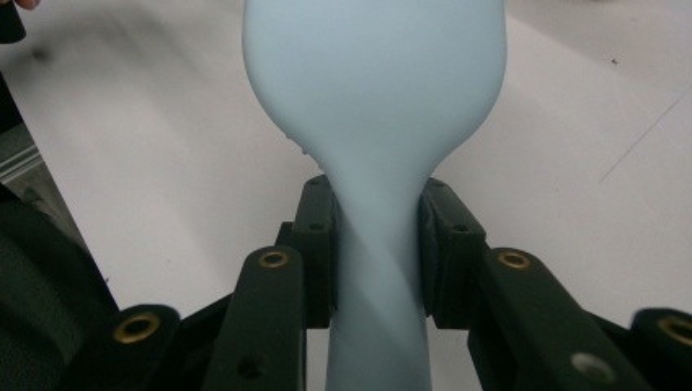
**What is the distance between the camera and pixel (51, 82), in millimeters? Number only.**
238

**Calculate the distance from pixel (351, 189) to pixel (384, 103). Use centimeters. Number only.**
2.3

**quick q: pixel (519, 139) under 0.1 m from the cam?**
Nope.

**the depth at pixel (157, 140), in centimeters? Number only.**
20.7

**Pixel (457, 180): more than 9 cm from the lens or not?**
Yep.

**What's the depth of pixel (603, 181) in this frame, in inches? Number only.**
6.7

